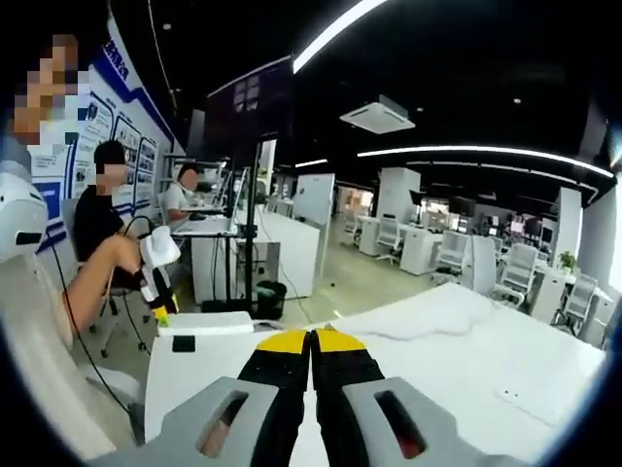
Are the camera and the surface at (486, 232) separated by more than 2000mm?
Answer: yes
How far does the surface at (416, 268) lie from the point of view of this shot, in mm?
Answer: roughly 3172mm
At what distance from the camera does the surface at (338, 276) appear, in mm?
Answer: roughly 2882mm
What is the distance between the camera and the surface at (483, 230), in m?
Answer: roughly 3.605m
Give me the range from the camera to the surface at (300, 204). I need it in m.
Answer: roughly 2.872m
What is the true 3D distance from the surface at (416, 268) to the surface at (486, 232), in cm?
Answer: roughly 247.0cm
